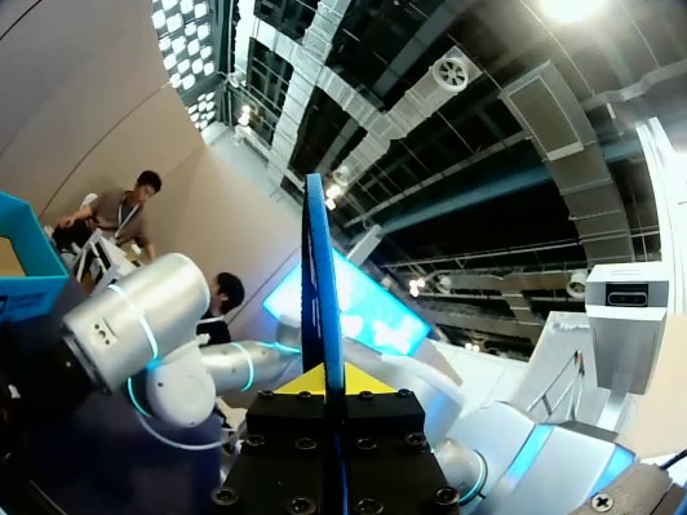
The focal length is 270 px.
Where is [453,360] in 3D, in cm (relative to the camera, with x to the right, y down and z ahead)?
(131.9, 122.7, 290.6)

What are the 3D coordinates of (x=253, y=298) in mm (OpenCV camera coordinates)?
(-696, 321, 2028)

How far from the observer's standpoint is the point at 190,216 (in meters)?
2.070

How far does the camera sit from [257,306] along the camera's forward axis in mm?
2018

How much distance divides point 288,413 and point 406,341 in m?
1.864

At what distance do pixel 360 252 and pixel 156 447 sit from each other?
7.261m

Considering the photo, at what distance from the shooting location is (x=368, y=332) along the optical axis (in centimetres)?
181.5

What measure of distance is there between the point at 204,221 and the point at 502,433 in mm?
2357

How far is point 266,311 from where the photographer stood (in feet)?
6.613

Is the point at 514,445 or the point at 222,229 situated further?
the point at 222,229

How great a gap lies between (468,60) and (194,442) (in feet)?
14.868

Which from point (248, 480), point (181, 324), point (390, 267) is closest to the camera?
point (248, 480)

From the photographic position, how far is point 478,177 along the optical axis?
15.058ft

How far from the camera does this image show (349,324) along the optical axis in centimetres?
182.9

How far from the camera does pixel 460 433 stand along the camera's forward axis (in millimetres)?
442

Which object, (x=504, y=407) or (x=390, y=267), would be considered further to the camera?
(x=390, y=267)

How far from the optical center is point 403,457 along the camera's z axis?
0.061 metres

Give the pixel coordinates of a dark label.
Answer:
(26, 302)
